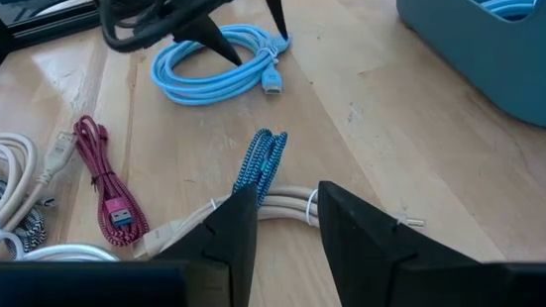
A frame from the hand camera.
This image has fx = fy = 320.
The fingertips will meet the teal basket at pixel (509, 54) after a gripper-frame move of 16.2 cm to the right, 3.4 cm up and 12.6 cm forward.
